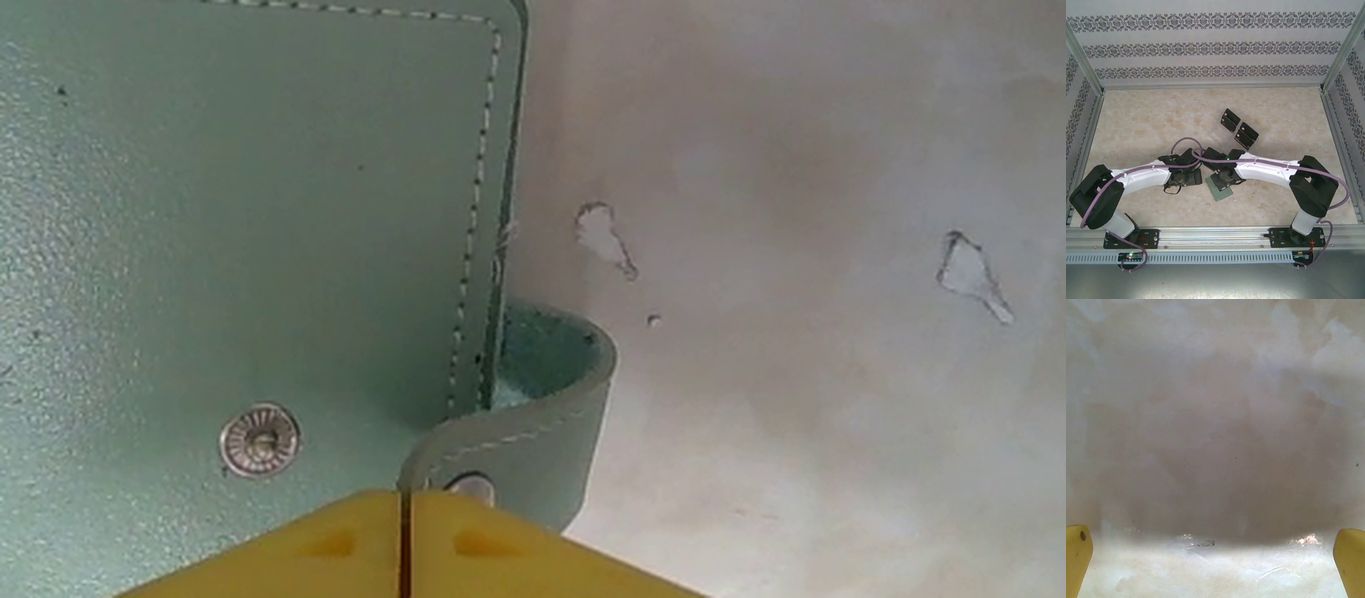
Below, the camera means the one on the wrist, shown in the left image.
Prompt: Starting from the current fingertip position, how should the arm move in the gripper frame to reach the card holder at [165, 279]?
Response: left 0.026 meters / up 0.015 meters / forward 0.021 meters

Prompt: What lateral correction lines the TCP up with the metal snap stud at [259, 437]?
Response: left 0.017 meters

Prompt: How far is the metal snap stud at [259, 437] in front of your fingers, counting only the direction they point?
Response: roughly 0.019 meters

